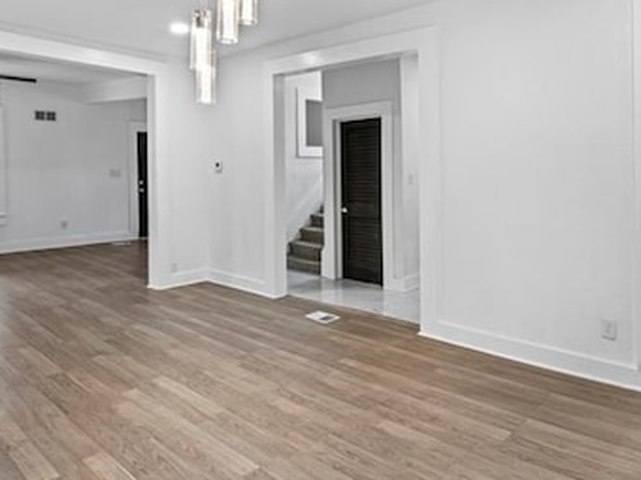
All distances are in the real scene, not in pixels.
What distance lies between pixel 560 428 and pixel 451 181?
6.04ft

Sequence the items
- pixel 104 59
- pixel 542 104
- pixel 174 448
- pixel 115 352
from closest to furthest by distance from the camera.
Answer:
pixel 174 448, pixel 542 104, pixel 115 352, pixel 104 59

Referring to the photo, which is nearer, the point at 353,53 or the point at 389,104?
the point at 353,53

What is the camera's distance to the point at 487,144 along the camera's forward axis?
3378 mm

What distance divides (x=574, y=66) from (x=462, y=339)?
2.12 m

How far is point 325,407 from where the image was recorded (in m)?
2.85

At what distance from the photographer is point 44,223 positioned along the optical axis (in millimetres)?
8728

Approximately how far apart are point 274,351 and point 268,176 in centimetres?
214

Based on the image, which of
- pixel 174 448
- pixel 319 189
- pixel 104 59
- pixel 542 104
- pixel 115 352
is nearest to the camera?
pixel 174 448

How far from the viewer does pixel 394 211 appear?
5.47 metres

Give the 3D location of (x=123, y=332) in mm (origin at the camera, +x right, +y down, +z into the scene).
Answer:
(-1625, 733, 4291)

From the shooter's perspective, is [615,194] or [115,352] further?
[115,352]

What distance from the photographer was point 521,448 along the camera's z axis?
7.70ft

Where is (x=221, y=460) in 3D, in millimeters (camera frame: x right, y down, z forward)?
(-438, 992, 2401)

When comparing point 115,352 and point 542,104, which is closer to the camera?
point 542,104

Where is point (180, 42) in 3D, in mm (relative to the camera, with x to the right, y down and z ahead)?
(-1492, -2155, 5028)

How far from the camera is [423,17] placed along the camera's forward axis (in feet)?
11.9

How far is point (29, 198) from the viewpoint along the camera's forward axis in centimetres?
853

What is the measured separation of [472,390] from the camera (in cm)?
297

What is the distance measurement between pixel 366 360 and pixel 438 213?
1.25 metres

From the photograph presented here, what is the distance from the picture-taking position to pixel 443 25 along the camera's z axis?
351cm

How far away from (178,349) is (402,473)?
7.16ft

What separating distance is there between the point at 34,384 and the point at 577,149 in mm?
3760
